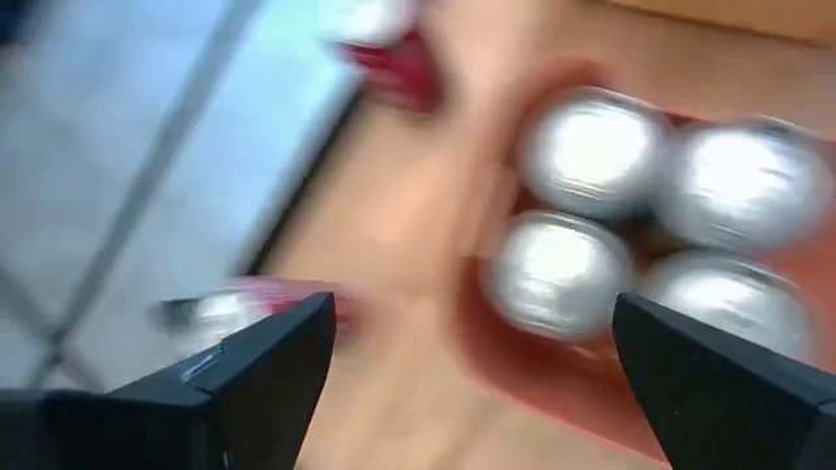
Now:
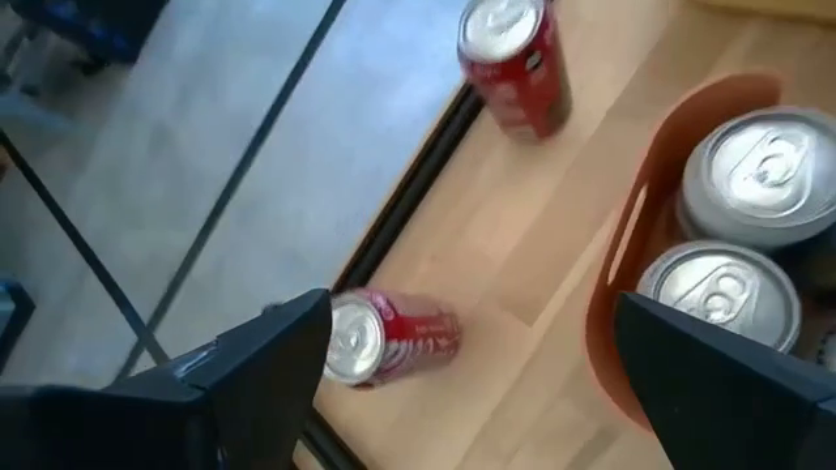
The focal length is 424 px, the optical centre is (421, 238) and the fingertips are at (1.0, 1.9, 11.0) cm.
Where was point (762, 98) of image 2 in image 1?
[580, 79]
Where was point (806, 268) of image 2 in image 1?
[644, 237]
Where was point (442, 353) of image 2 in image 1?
[342, 335]
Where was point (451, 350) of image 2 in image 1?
[349, 333]
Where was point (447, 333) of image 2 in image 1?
[344, 317]
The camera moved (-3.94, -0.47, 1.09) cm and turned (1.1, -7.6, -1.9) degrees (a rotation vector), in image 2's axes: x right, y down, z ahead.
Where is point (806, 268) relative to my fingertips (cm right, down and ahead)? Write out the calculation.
Match in image 1: (644, 237)
Lens distortion: small
Corrected for the turn = (644, 237) rotated by (-1.1, 7.6, 1.9) degrees = (722, 254)
Disparity in x = 722 - 806 = -84 px
Pixels from centre = 722 - 421 = 301 px
Depth = (focal length * move right - pixels from centre * move ahead) / disparity = (424 * (-3.94) - 301 * 1.09) / (-84) = (-1670.56 - 328.09) / (-84) = -1998.65 / (-84) = 23.8 cm
Right of the camera ≈ 21.9 cm
Down from the camera ≈ 1.7 cm
Offset = (right, down, depth) - fingertips = (21.9, 1.7, 23.8) - (1.0, 1.9, 11.0) = (20.9, -0.2, 12.8) cm
Between the fingers? no
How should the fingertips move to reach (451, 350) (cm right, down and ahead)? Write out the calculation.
Match in image 1: (349, 333)
Lens distortion: small
Corrected for the turn = (349, 333) rotated by (-1.1, 7.6, 1.9) degrees = (403, 339)
Disparity in x = 403 - 451 = -48 px
Pixels from centre = 403 - 421 = -18 px
Depth = (focal length * move right - pixels from centre * move ahead) / disparity = (424 * (-3.94) - (-18) * 1.09) / (-48) = (-1670.56 - (-19.62)) / (-48) = -1650.94 / (-48) = 34.4 cm
Right of the camera = (x - centre x) * depth / focal length = (451 - 421) * 34.4 / 424 = 2.4 cm
Down from the camera = (y - centre y) * depth / focal length = (350 - 238) * 34.4 / 424 = 9.1 cm
Offset = (right, down, depth) - fingertips = (2.4, 9.1, 34.4) - (1.0, 1.9, 11.0) = (1.4, 7.2, 23.4) cm
Between the fingers? no
